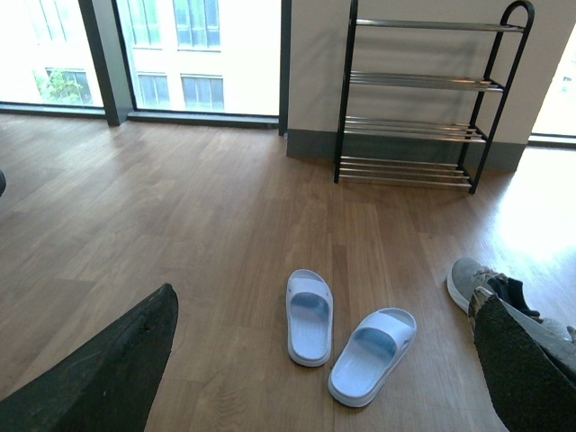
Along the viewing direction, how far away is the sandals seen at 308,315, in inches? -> Around 27.6 inches.
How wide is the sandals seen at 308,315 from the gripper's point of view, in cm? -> Around 8.7 centimetres.
